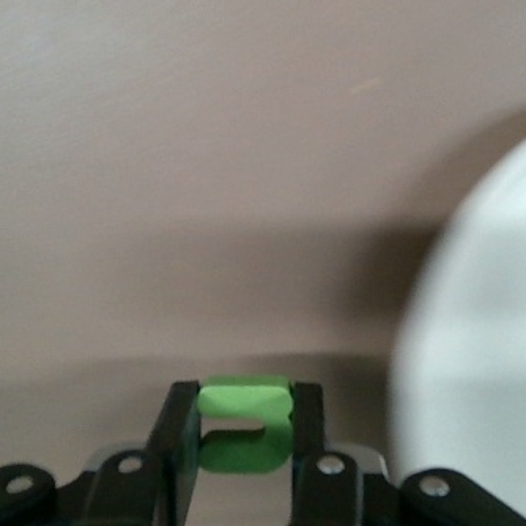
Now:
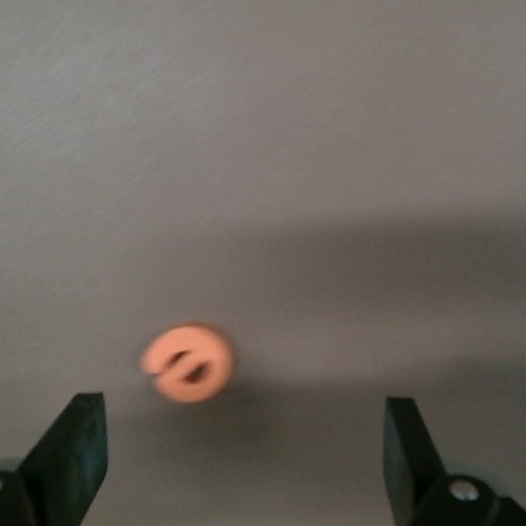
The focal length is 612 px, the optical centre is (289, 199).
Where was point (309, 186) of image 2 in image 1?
[10, 114]
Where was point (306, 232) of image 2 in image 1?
[4, 163]
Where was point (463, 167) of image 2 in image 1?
[177, 109]
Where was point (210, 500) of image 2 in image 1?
out of view
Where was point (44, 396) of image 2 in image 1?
out of view
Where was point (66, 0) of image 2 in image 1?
out of view
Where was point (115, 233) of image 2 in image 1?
out of view
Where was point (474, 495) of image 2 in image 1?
on the gripper
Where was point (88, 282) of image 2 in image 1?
out of view
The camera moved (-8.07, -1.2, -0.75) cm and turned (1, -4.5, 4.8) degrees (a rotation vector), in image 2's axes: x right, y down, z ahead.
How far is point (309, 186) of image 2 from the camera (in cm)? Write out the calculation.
Match in image 1: (10, 114)
Lens distortion: small
With the camera's turn undone = (10, 114) rotated by (-1, 4.5, -4.8) degrees = (61, 148)
Parallax in x = 61 − 309 = -248 px
Pixels from centre = 61 − 289 = -228 px
Depth = (focal length × move right − pixels from centre × move ahead) ÷ parallax = (612 × (-8.07) − (-228) × (-0.75)) ÷ (-248) = (-4938.84 − 171) ÷ (-248) = -5109.84 ÷ (-248) = 20.6 cm
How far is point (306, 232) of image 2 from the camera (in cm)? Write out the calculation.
Match in image 1: (4, 163)
Lens distortion: small
With the camera's turn undone = (4, 163) rotated by (-1, 4.5, -4.8) degrees = (59, 196)
Parallax in x = 59 − 306 = -247 px
Pixels from centre = 59 − 289 = -230 px
Depth = (focal length × move right − pixels from centre × move ahead) ÷ parallax = (612 × (-8.07) − (-230) × (-0.75)) ÷ (-247) = (-4938.84 − 172.5) ÷ (-247) = -5111.34 ÷ (-247) = 20.7 cm
